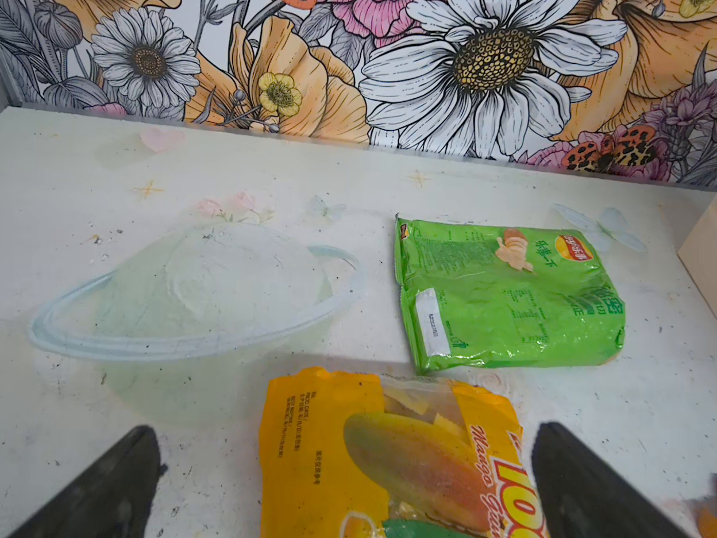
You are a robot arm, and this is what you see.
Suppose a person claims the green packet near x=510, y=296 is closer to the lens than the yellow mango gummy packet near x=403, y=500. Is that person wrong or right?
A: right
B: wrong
B
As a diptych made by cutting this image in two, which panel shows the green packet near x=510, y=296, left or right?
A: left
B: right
B
